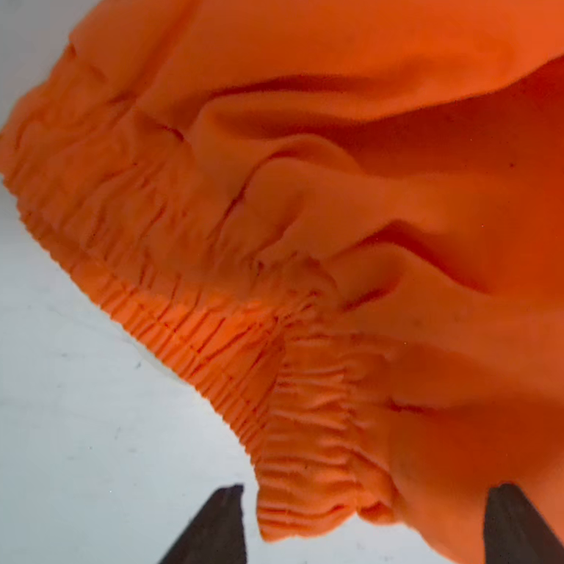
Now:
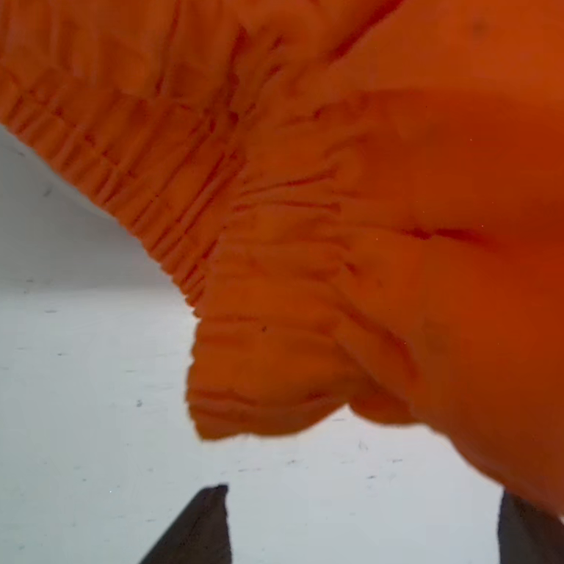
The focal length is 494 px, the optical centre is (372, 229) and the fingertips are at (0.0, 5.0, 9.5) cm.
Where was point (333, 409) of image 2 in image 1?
[347, 516]
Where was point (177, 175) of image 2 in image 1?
[237, 357]
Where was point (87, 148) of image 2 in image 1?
[181, 344]
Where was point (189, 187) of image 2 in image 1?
[245, 364]
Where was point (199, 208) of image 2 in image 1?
[250, 378]
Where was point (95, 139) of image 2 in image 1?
[187, 339]
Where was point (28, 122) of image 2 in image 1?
[143, 328]
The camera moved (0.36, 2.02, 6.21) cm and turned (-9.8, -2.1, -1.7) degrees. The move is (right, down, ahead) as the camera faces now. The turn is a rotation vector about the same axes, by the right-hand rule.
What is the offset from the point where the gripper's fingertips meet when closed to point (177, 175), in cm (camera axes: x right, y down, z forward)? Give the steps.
Match in image 1: (237, 357)
Lens distortion: small, but non-square pixels can throw off triangulation
Estimated depth ≈ 10.4 cm
Right of the camera = (x - centre x) × depth / focal length = (177 - 372) × 10.4 / 494 = -4.1 cm
Down from the camera = (y - centre y) × depth / focal length = (175 - 229) × 10.4 / 494 = -1.1 cm
Offset = (right, down, depth) - fingertips = (-4.1, -1.1, 10.4) - (0.0, 5.0, 9.5) = (-4.1, -6.1, 0.9) cm
Between the fingers? no
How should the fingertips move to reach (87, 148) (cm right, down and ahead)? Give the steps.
Match in image 1: (181, 344)
Lens distortion: small
With the camera's turn undone = (181, 344) rotated by (9.8, 2.1, 1.7) degrees = (204, 251)
Disparity in x = 204 - 87 = 117 px
Pixels from centre = 204 - 372 = -168 px
Depth = (focal length × move right - pixels from centre × move ahead) / disparity = (494 × 0.36 - (-168) × 6.21) / 117 = (177.84 - (-1043.28)) / 117 = 1221.12 / 117 = 10.4 cm
Right of the camera = (x - centre x) × depth / focal length = (87 - 372) × 10.4 / 494 = -6.0 cm
Down from the camera = (y - centre y) × depth / focal length = (148 - 229) × 10.4 / 494 = -1.7 cm
Offset = (right, down, depth) - fingertips = (-6.0, -1.7, 10.4) - (0.0, 5.0, 9.5) = (-6.0, -6.7, 0.9) cm
Between the fingers? no
